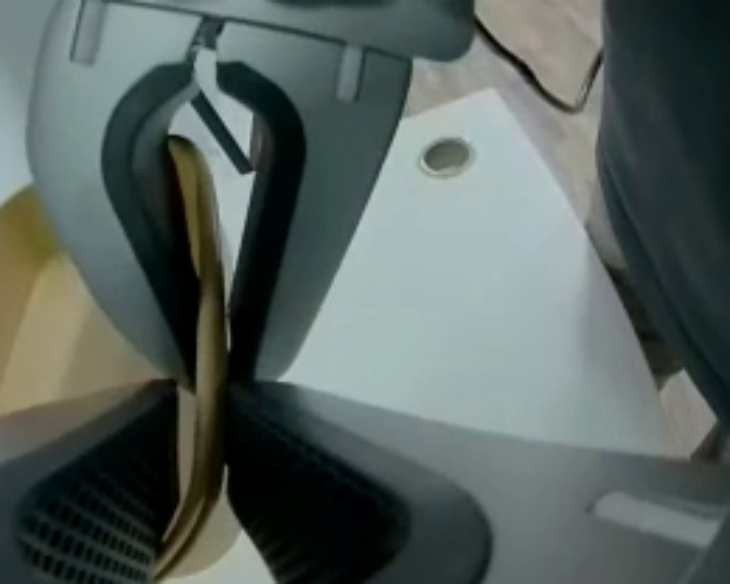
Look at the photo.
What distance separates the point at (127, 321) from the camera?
I'd say 11.3 centimeters.
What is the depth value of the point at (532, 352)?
36.8 centimeters or so.
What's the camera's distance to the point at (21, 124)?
It's roughly 59.5 centimeters from the lens.
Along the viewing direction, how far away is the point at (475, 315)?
The camera is 39.8 centimeters from the point at (475, 315).
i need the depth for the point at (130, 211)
Close to 10.2 centimeters.
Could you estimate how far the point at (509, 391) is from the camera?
I'd estimate 35.9 centimeters.
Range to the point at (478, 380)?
37.0 centimeters from the camera.
